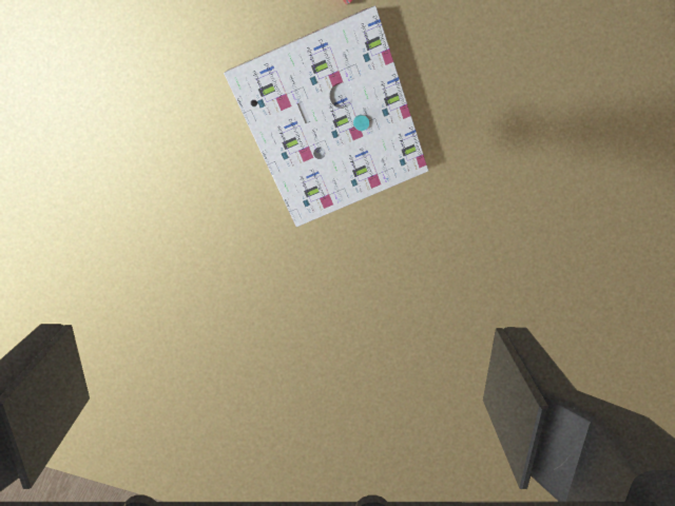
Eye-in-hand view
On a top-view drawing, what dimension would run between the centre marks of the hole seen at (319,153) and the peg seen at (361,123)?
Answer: 4.7 centimetres
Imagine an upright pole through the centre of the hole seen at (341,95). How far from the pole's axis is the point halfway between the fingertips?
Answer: 6.8 centimetres
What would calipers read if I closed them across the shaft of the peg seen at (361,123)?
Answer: 1.3 centimetres
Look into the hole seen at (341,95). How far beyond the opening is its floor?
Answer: 1.0 centimetres
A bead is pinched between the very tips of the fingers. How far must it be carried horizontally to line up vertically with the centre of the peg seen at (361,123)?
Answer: 7.9 centimetres
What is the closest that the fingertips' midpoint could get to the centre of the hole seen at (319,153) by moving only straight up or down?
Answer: 4.7 centimetres
